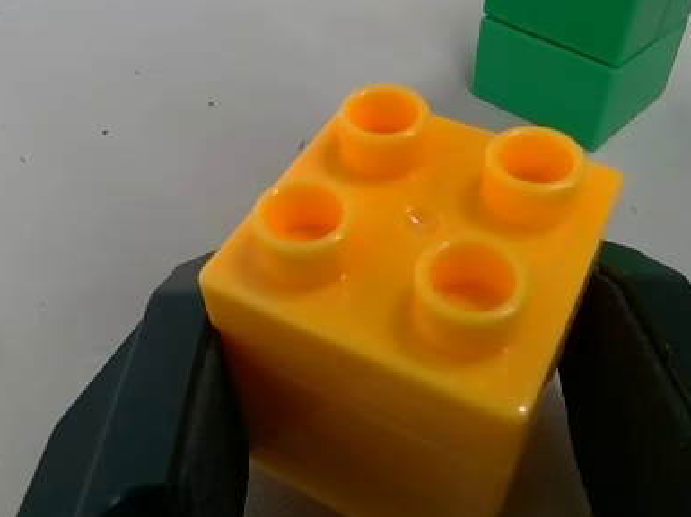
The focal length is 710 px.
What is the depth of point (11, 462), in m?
0.092
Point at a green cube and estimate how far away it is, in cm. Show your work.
Pixel: (548, 85)
Edge pixels: (474, 83), (665, 86)
Size in the image = √((665 − 474)² + (86 − 83)²) = 191 px
True size ≈ 4.1 cm
Distance from the camera = focal length × true size / size in the image = 710 × 4.1 / 191 = 15.2 cm
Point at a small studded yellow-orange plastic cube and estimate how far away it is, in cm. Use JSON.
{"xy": [393, 295], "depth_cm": 6.9}
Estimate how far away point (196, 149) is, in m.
0.143
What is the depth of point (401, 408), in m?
0.068
